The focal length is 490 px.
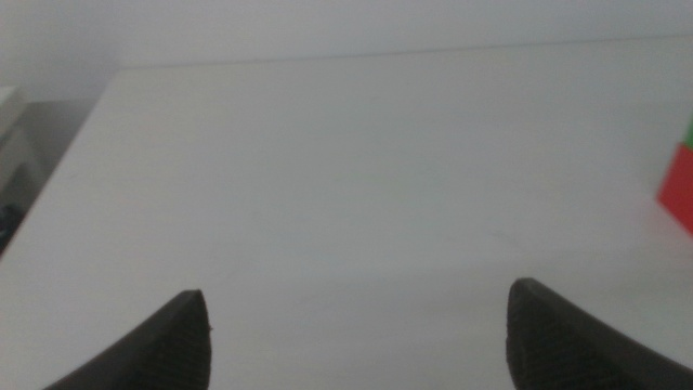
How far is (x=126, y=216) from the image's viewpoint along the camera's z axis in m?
0.372

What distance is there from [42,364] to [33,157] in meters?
0.403

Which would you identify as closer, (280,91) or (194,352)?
(194,352)

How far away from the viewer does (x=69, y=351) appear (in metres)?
0.279

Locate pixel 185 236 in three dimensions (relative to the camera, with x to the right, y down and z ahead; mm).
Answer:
(-114, 30, 351)

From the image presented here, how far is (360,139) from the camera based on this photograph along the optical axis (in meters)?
0.450

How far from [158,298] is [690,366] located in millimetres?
302

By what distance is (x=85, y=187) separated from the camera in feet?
1.311

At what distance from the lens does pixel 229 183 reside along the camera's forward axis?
400 mm

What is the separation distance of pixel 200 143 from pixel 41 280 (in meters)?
0.176

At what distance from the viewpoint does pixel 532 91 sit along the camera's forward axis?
51.6 cm

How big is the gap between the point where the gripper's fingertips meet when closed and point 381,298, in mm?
188

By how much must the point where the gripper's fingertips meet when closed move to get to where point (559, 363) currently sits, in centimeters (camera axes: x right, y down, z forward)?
(3.7, 0.1, -2.5)

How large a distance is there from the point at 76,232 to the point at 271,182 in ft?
0.480

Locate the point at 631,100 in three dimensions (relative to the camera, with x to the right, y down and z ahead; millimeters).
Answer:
(287, -96, 496)

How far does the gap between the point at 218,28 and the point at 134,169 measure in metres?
0.227

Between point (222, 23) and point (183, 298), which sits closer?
point (183, 298)

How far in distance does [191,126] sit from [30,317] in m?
0.230

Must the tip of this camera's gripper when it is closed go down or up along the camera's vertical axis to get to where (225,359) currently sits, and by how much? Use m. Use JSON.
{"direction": "down", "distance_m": 0.060}

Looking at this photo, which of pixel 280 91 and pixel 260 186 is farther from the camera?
pixel 280 91

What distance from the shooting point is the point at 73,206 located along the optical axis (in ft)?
1.255

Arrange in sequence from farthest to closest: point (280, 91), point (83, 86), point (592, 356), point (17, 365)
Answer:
1. point (83, 86)
2. point (280, 91)
3. point (17, 365)
4. point (592, 356)

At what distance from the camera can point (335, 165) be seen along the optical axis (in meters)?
0.418

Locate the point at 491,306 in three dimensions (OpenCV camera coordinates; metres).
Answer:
(0.087, 0.066, 0.295)

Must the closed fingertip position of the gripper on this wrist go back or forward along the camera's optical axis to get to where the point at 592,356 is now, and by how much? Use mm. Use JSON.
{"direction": "back", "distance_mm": 36}

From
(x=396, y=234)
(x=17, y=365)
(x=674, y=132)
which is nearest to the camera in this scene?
(x=17, y=365)

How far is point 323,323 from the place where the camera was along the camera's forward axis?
290 millimetres
